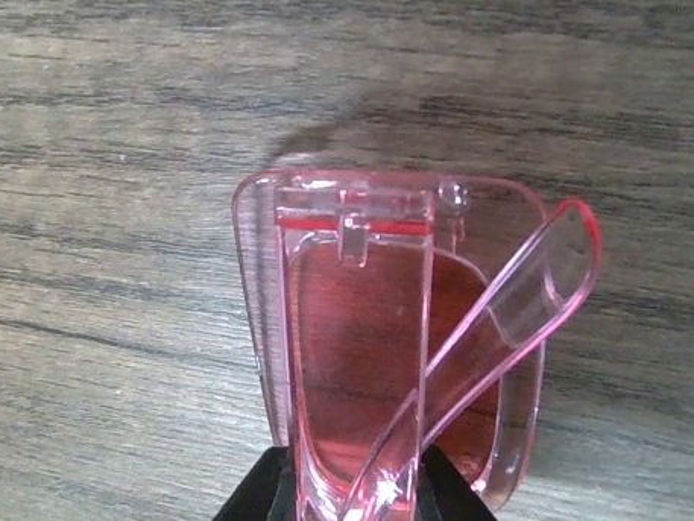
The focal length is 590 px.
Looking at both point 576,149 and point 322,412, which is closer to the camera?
point 576,149

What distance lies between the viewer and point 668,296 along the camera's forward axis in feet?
0.272

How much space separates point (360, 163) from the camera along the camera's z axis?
0.285 ft

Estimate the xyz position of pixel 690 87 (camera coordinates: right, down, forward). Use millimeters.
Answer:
(42, -21, 73)

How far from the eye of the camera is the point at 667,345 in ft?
0.280

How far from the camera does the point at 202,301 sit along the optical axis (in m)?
0.103

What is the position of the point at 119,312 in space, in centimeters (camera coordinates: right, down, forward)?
(-4.2, 0.9, 10.8)

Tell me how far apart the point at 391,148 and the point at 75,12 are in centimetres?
5.2

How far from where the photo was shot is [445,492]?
0.247 feet

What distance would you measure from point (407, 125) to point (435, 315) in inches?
1.13

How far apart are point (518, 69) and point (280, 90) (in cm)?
3.3

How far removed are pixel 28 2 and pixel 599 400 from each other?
0.352ft

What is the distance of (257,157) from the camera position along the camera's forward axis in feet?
0.297

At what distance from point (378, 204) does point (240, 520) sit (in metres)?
0.046

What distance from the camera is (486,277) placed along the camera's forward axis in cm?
8.7

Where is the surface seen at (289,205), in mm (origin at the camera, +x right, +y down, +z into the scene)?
(-9, -8, 91)

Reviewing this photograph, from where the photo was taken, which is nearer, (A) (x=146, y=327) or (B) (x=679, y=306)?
(B) (x=679, y=306)

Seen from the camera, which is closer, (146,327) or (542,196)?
(542,196)

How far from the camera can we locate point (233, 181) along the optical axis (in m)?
0.093

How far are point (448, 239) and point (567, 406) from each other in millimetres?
33

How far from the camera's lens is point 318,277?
9.4cm
